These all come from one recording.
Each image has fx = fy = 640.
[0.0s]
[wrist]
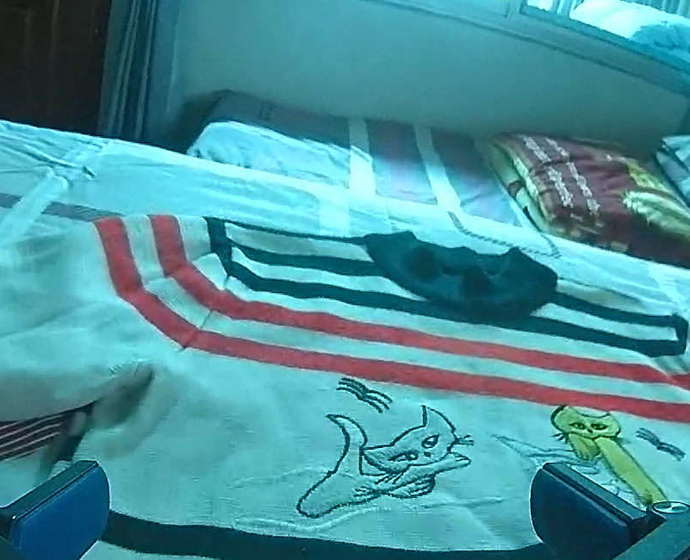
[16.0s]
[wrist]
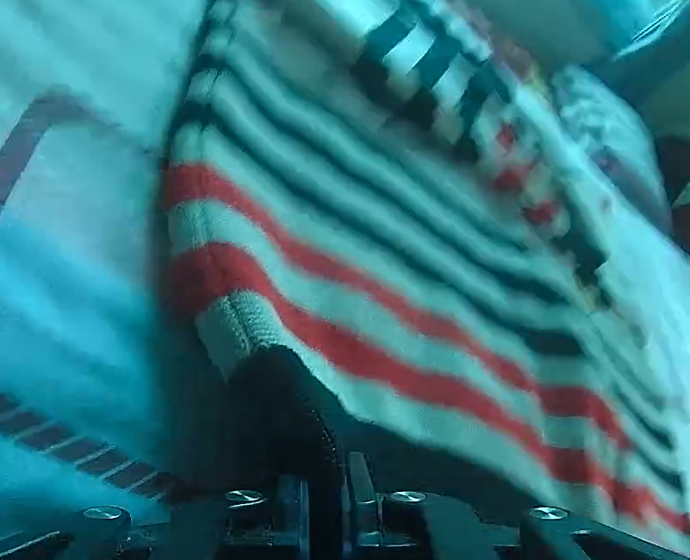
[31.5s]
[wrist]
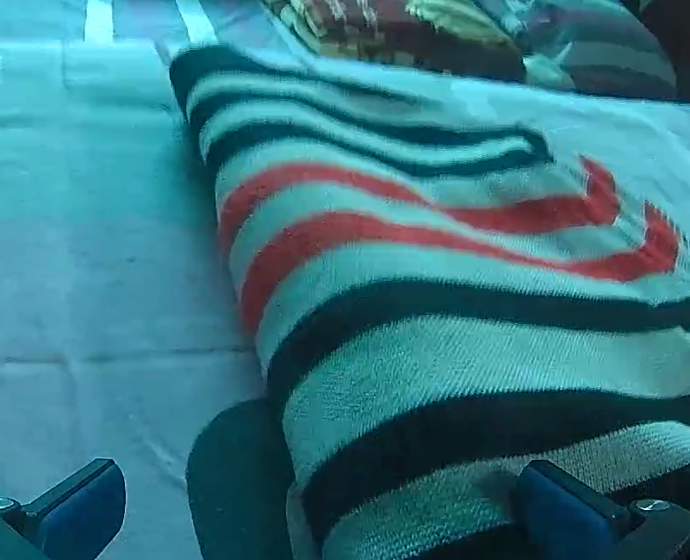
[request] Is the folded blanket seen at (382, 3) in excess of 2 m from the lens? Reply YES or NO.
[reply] NO
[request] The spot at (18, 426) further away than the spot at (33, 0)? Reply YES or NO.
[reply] NO
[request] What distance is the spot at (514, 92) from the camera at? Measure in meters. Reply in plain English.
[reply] The depth is 0.53 m.
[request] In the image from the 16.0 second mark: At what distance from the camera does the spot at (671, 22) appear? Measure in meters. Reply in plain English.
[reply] Somewhere near 2.05 m.
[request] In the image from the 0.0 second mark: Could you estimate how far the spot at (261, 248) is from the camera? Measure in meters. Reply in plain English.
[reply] Roughly 0.46 m.
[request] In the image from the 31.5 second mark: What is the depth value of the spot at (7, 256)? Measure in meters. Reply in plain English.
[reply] It's roughly 0.24 m from the lens.
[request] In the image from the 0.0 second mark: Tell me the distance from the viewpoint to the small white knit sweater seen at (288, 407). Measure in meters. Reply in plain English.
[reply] Roughly 0.33 m from the viewpoint.
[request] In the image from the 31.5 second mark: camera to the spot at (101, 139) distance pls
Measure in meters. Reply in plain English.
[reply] 0.31 m, roughly.
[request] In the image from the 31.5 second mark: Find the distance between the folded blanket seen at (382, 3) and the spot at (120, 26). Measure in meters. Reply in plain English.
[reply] They're about 0.55 m apart.
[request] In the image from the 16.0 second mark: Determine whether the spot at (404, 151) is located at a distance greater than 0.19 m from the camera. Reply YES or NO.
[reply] YES
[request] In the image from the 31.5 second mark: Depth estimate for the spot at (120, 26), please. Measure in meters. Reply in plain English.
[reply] About 1.16 m from the camera.
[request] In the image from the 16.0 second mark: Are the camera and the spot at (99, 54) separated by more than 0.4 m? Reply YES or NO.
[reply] NO
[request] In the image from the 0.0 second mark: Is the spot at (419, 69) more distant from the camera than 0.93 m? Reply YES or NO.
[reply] YES
